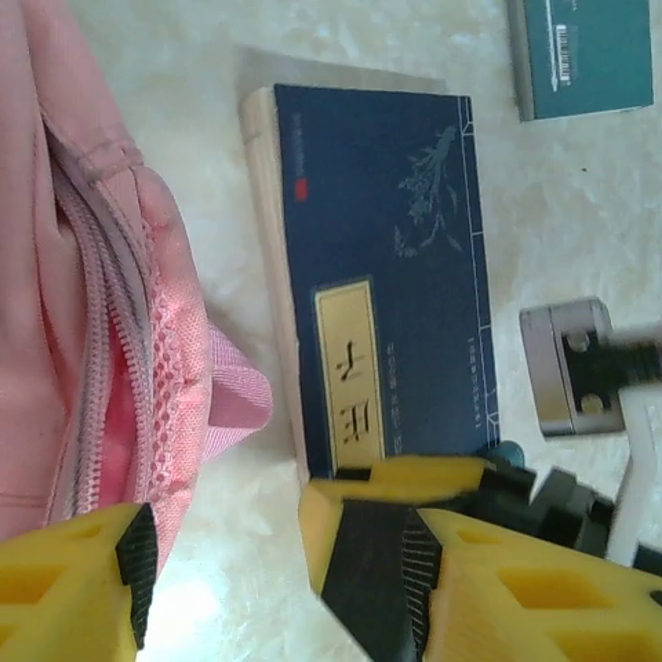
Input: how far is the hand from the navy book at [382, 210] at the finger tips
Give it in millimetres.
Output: 174 mm
